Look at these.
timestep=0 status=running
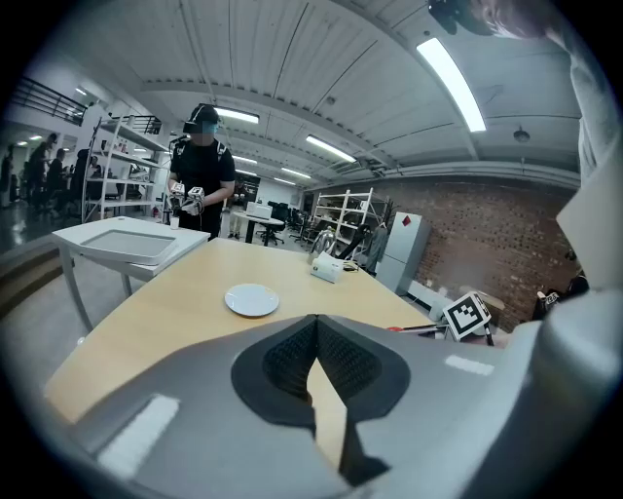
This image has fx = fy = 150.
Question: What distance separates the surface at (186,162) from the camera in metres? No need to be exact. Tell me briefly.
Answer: 0.7 meters, roughly.

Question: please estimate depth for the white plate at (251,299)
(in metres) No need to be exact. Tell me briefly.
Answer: 0.4 meters or so.

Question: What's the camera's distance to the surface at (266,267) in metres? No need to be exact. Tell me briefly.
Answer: 0.6 meters, roughly.

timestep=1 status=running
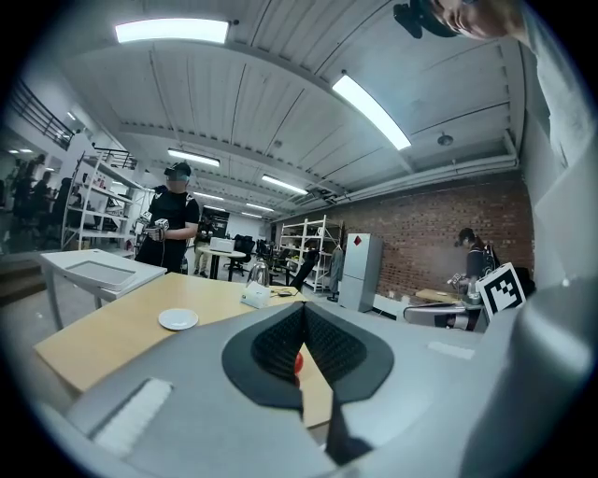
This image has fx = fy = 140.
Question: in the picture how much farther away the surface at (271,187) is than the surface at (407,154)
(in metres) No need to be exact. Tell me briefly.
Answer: I'd say 2.5 meters.

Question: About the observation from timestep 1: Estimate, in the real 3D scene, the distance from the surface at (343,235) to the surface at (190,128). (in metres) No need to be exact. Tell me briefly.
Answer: ~4.2 meters

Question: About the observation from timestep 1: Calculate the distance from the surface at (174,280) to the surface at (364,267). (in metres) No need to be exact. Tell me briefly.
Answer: It comes to 2.6 meters.

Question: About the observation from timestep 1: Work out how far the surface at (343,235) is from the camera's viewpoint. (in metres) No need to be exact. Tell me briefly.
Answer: Around 3.6 meters.

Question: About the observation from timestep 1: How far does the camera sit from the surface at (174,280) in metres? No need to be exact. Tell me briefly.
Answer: The camera is 0.7 meters from the surface at (174,280).

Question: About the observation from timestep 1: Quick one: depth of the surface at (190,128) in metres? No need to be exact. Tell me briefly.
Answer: About 1.8 meters from the camera.

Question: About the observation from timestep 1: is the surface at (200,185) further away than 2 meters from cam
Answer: yes

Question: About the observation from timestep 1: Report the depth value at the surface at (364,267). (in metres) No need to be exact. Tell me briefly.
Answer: Somewhere near 2.3 meters.

